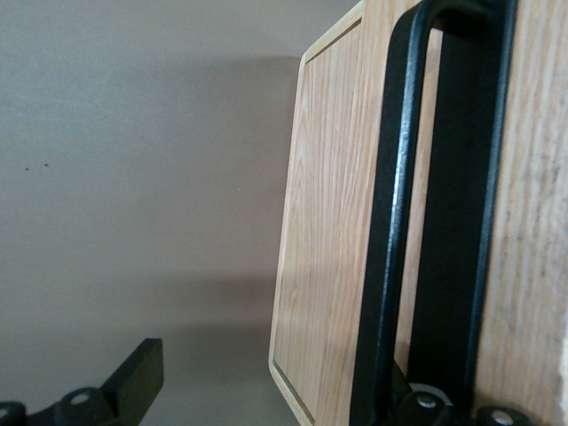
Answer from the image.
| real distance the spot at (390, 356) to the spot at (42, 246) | 0.301 m |
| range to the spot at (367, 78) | 0.189 m |
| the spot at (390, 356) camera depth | 0.108 m |
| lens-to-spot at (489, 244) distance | 0.105 m |
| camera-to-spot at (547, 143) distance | 0.091 m |
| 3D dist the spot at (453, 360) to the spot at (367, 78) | 0.146 m |
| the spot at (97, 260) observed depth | 0.305 m |
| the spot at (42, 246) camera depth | 0.289 m |
